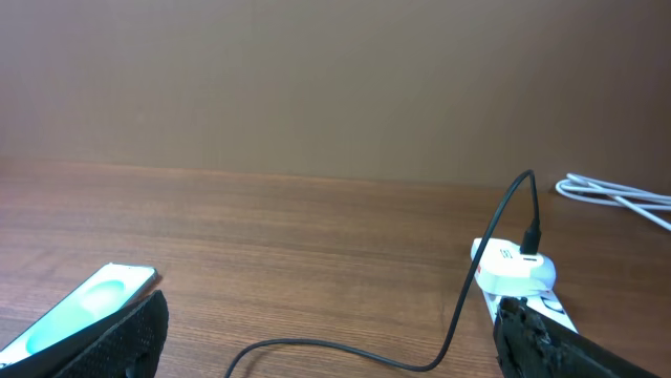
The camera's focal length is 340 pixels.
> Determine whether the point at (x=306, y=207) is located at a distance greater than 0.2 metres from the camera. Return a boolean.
true
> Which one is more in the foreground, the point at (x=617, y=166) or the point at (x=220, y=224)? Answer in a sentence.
The point at (x=220, y=224) is nearer the lens.
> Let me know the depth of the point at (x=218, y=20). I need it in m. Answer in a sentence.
I'd say 0.556 metres.
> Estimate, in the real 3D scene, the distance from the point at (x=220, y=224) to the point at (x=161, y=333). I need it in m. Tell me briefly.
Approximately 0.419 metres.
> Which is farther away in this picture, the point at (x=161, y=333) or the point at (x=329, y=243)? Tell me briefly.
Probably the point at (x=329, y=243).
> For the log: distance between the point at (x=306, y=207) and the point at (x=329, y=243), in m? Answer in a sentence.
My estimate is 0.107 metres.
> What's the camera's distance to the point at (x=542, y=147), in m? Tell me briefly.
Close to 0.582 metres.
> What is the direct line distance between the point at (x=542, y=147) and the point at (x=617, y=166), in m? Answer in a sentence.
My estimate is 0.133 metres.
